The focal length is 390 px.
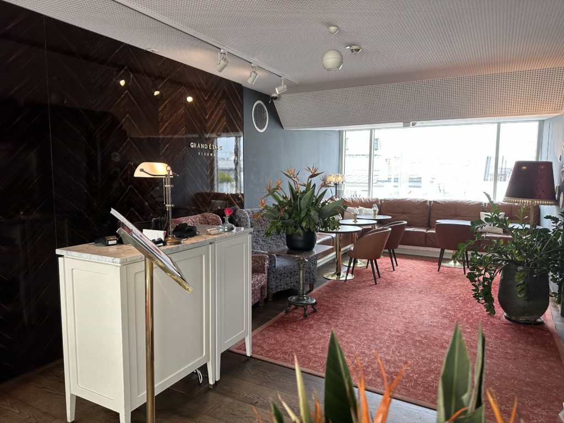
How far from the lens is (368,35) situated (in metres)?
3.62

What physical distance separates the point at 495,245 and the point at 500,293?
51cm

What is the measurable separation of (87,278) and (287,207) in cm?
189

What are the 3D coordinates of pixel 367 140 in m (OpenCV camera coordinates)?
(1.91, -1.59, 8.78)

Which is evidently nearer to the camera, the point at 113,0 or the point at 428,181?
the point at 113,0

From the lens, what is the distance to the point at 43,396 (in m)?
2.65

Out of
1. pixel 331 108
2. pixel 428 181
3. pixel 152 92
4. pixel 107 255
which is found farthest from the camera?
pixel 428 181

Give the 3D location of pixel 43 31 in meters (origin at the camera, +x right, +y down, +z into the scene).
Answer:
(-1.87, -1.42, 3.09)

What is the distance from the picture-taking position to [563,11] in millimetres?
3002

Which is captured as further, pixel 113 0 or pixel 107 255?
pixel 113 0

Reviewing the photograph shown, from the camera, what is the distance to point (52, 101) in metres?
3.15

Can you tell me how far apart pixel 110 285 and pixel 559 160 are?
5.25 m

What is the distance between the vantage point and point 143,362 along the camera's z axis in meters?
2.21

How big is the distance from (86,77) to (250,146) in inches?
108

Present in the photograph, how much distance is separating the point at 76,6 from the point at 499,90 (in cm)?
474

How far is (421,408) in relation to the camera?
250 centimetres

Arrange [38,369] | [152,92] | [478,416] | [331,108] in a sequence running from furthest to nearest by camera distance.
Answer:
[331,108], [152,92], [38,369], [478,416]

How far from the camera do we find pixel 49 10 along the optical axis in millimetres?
3018

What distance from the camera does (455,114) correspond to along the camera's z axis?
5.43 m

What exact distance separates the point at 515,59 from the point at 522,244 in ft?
7.02

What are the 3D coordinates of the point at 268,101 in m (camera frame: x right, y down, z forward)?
(-0.22, -1.77, 6.33)

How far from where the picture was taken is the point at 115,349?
209cm
